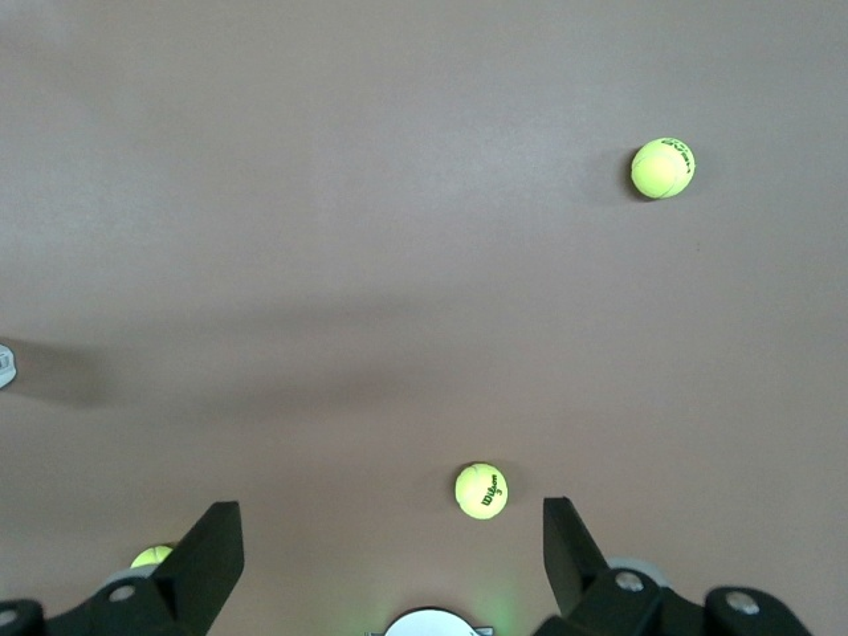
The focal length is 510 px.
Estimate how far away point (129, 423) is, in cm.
69.5
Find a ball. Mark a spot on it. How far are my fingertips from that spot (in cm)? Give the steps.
Where the fingertips would meet: pixel (393, 506), depth ≈ 16.4 cm
Ball: pixel (664, 162), depth ≈ 56.0 cm
Forward = object depth - fingertip depth = 56.0 - 16.4 = 39.6 cm
Right of the fingertips ≈ 27.1 cm
Down from the fingertips ≈ -23.3 cm
Distance = sqrt(forward^2 + right^2 + down^2) = sqrt(39.6^2 + 27.1^2 + (-23.3)^2) = 53.3 cm
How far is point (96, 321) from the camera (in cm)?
66.6
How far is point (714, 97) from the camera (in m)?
0.598
